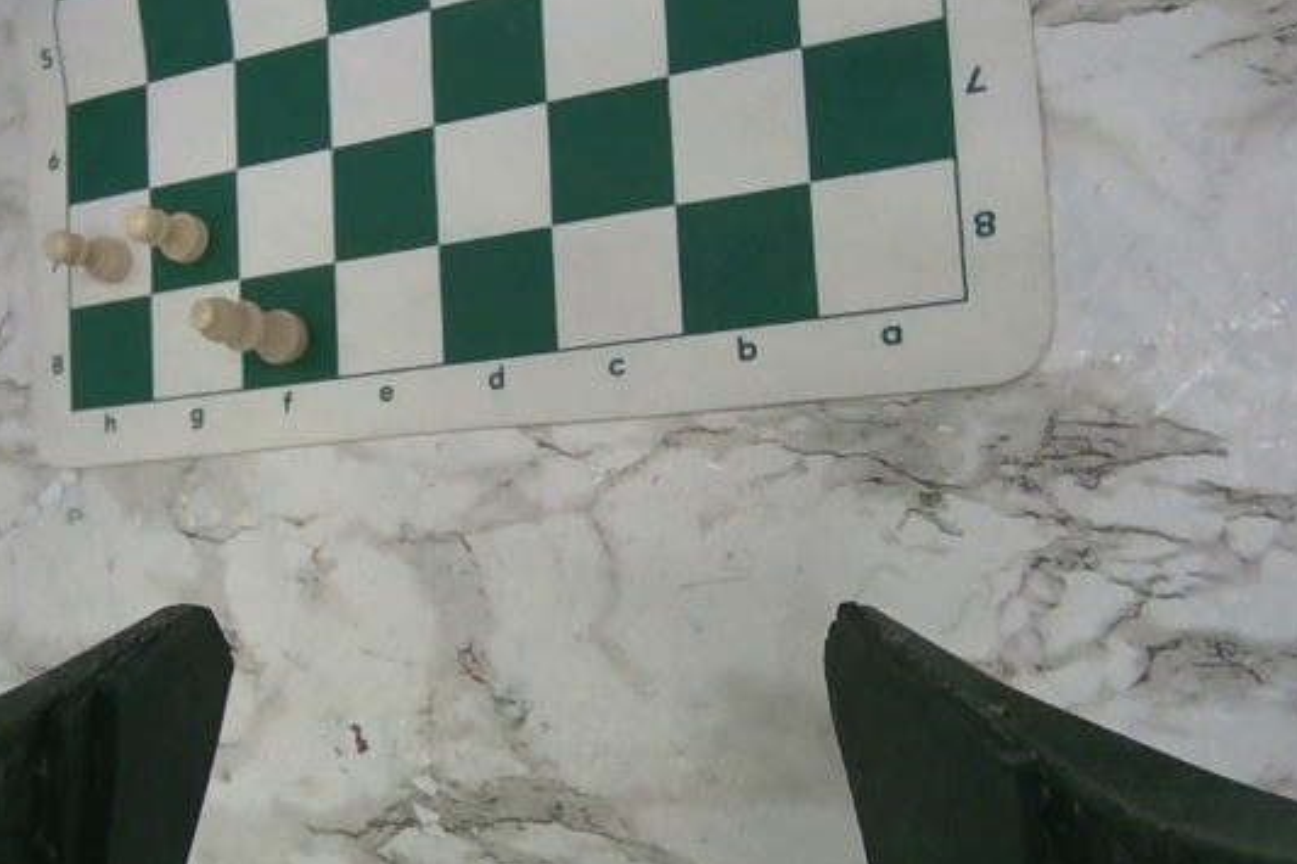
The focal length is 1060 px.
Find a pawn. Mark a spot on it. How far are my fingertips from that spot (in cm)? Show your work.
Where the fingertips would meet: pixel (521, 628), depth ≈ 14.9 cm
Pawn: pixel (176, 232), depth ≈ 34.8 cm
Ahead = object depth - fingertip depth = 34.8 - 14.9 = 19.9 cm
Right of the fingertips ≈ -12.1 cm
Down from the fingertips ≈ -10.5 cm
Straight-line distance = √(ahead² + right² + down²) = √(19.9² + (-12.1)² + (-10.5)²) = 25.5 cm
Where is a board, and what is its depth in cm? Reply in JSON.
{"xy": [607, 147], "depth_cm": 30.3}
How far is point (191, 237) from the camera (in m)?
0.348
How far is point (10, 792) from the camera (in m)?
0.092
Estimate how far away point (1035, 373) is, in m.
0.261
